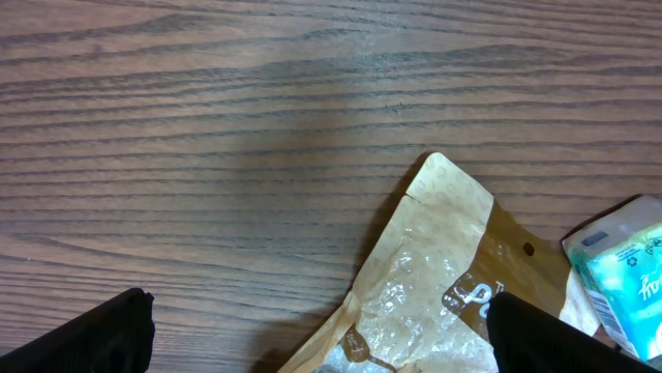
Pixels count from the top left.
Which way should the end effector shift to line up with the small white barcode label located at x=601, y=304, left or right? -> Right.
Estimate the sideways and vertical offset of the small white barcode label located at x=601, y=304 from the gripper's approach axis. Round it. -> 0.15 meters to the right, 0.06 meters down.
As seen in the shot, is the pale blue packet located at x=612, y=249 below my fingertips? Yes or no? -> No.
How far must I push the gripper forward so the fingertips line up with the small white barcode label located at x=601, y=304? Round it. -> 0.07 meters.
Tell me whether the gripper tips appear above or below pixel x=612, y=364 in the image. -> Above.
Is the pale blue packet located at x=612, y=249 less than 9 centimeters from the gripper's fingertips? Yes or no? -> No.
